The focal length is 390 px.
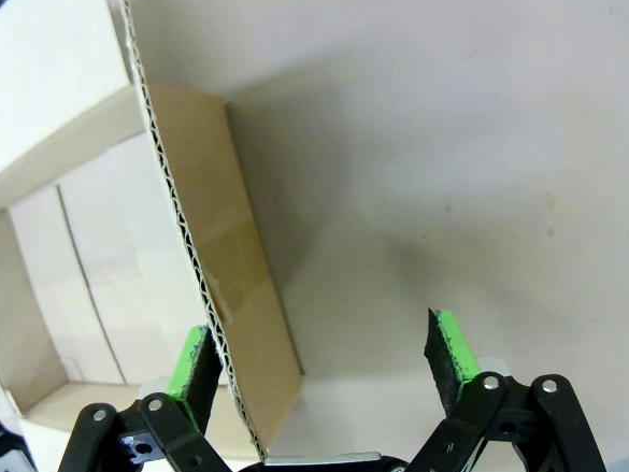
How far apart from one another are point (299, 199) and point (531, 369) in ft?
0.786

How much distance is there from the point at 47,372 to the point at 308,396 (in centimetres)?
34.5

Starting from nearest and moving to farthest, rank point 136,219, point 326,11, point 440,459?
1. point 440,459
2. point 326,11
3. point 136,219

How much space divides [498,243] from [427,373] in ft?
0.402

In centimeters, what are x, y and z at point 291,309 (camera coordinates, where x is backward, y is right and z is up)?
(-32.5, -1.9, -6.1)

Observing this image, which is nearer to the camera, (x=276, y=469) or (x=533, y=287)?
(x=276, y=469)

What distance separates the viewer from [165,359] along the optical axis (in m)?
0.374

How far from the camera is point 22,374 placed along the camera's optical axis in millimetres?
362

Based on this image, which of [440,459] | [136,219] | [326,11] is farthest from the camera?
[136,219]

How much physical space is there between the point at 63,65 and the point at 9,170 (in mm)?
121

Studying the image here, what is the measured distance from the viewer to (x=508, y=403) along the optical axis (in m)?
0.092

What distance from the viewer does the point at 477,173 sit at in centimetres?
26.3

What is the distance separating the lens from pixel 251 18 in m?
0.279

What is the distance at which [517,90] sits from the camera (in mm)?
241

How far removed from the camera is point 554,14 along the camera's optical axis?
0.218 metres

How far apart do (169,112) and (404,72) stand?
164 millimetres

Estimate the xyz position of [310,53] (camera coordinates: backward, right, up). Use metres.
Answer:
(-0.274, -0.003, 0.138)

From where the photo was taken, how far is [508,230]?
265mm

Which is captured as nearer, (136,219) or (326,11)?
(326,11)

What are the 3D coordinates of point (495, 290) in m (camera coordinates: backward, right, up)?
(-0.277, 0.138, -0.042)

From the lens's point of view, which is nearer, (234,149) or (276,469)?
(276,469)

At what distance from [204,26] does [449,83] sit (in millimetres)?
204

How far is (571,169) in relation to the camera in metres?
0.242
